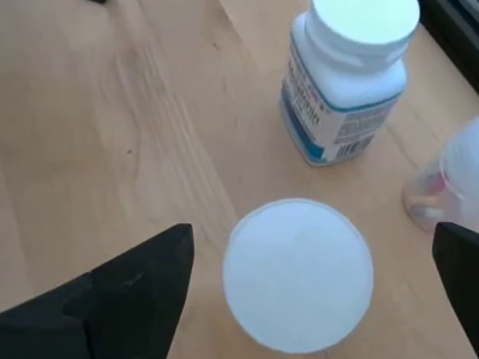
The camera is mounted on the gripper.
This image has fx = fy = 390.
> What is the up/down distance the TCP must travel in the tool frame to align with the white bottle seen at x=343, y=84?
Up by 1.4 inches.
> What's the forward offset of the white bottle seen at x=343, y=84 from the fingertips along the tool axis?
2.0 inches.
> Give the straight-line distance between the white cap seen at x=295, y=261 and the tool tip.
0.4 inches.
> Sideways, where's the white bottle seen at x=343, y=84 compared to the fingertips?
Right by 0.6 inches.
